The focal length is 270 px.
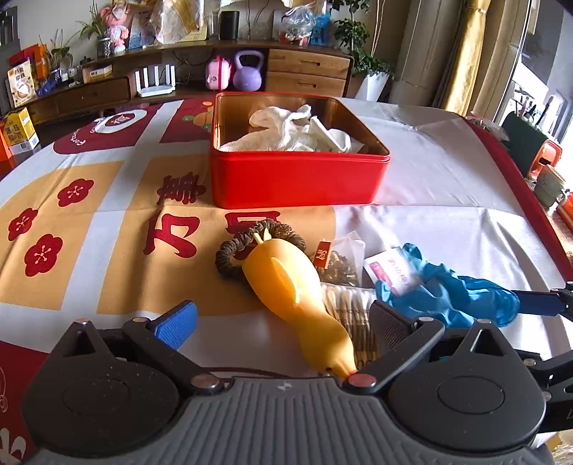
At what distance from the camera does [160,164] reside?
0.980ft

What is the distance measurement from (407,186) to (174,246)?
289 mm

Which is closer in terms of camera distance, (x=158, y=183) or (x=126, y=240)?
(x=126, y=240)

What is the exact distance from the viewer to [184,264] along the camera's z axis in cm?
20.4

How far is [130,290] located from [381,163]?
253 millimetres

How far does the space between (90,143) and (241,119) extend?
252 millimetres

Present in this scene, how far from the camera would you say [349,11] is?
1.218 metres

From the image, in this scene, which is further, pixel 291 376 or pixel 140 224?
pixel 140 224

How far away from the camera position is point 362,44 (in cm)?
135.5

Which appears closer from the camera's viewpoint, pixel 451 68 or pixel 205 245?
pixel 205 245

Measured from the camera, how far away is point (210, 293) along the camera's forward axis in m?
0.190

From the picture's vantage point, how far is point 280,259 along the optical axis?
16.2 centimetres

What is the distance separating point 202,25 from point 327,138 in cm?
163.1

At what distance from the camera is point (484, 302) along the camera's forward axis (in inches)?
6.09

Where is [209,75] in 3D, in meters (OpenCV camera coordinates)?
(-0.433, -0.954, 1.318)

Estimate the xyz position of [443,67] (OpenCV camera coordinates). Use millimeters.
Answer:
(1033, -1100, 1230)

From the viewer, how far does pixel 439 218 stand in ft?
0.923

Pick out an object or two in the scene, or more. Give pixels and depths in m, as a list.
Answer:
- yellow rubber duck [287, 286]: 0.155 m
- red tin [299, 179]: 0.242 m
